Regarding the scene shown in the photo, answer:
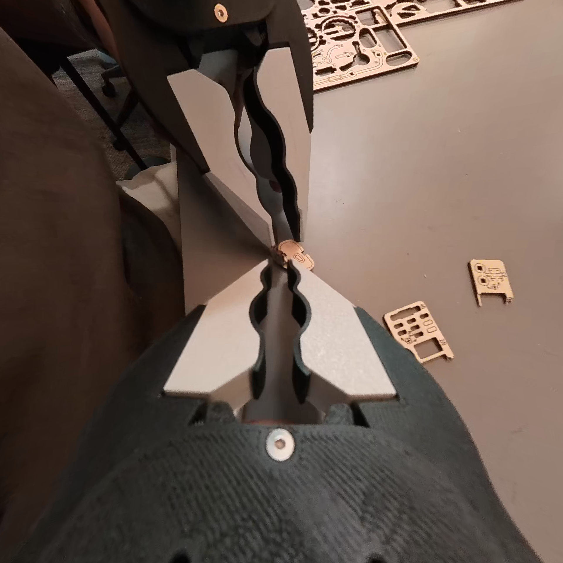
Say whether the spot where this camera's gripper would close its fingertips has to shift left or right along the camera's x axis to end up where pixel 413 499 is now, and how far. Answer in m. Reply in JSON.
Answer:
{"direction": "right", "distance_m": 0.024}

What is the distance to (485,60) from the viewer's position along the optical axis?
0.232 m

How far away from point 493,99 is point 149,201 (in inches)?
14.35

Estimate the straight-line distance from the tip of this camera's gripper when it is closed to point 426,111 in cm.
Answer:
19.9

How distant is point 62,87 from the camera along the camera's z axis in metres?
1.286

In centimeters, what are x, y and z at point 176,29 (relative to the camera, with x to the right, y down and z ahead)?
(-4.3, -10.4, 9.8)

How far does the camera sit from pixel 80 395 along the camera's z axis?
12.8cm

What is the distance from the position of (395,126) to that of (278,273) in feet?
0.558

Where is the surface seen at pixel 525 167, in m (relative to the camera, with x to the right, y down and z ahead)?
(0.197, -0.092, 0.190)

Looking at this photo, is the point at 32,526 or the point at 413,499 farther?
the point at 32,526

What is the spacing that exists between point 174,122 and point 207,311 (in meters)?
0.090

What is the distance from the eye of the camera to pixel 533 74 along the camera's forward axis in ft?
0.735

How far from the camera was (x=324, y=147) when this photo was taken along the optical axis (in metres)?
0.201

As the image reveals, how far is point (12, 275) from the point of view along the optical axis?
0.121 metres

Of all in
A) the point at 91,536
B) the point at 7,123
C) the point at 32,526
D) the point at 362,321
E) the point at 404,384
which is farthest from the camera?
the point at 7,123

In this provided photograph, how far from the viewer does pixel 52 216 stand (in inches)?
5.51

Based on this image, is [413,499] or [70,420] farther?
[70,420]

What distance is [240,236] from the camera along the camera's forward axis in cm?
17.5

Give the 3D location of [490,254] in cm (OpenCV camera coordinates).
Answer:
(14.8, -1.9, 16.7)

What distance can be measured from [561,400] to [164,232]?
28.7 cm

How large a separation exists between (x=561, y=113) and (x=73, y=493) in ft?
1.245

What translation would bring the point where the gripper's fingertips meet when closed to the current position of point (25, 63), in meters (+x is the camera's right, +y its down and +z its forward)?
(-0.168, -0.129, 0.002)

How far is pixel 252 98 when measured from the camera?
0.126 metres

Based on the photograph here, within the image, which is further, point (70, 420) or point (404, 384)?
point (70, 420)

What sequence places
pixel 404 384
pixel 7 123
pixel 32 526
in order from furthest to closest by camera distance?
pixel 7 123
pixel 32 526
pixel 404 384

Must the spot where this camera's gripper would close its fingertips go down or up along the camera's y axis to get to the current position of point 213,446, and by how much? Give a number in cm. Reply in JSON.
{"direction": "down", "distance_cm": 4.9}

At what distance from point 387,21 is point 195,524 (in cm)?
39.4
